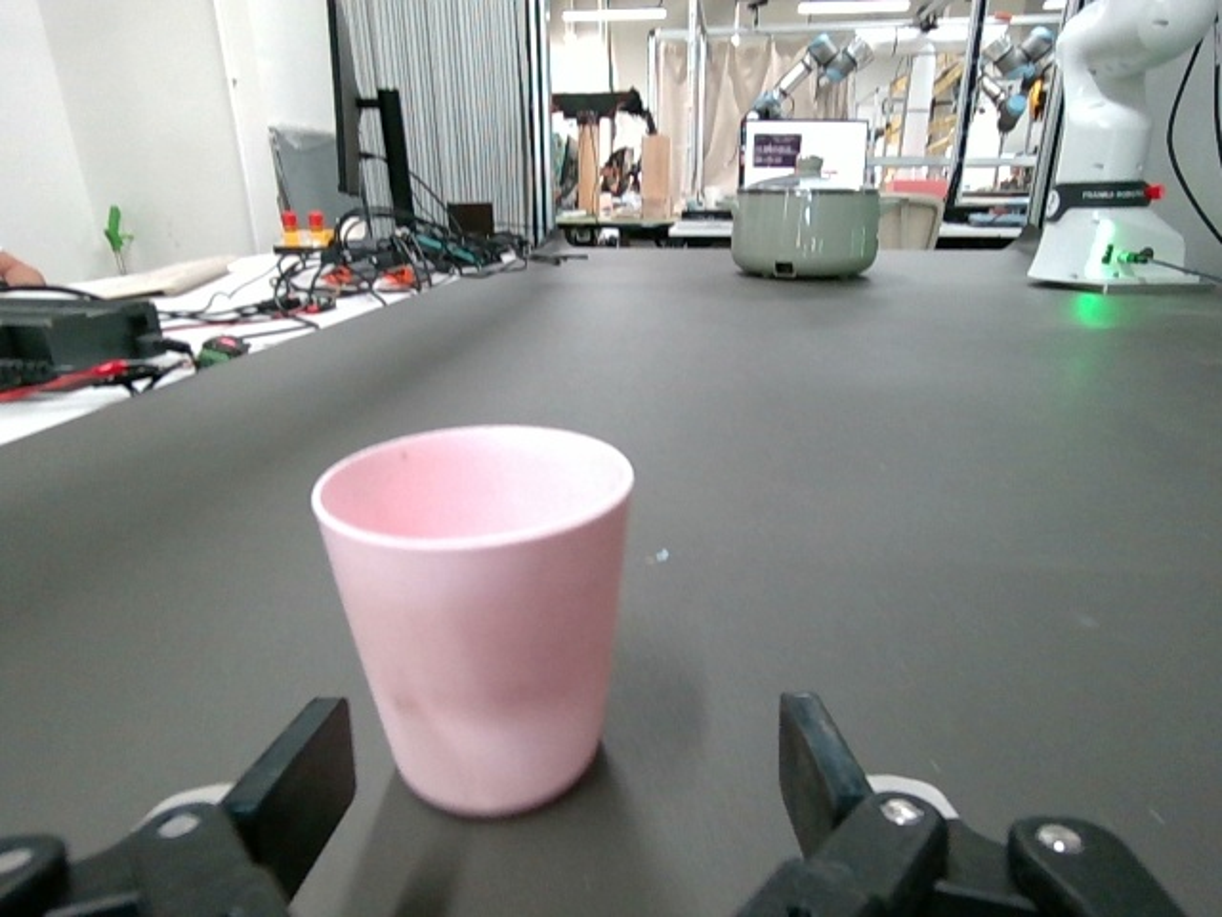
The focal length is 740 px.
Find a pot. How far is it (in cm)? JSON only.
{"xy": [799, 228], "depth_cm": 117.1}
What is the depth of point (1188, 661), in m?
0.24
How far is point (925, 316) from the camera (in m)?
0.89
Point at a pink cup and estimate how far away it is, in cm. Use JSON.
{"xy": [489, 639], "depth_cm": 15.8}
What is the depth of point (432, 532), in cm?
20.9
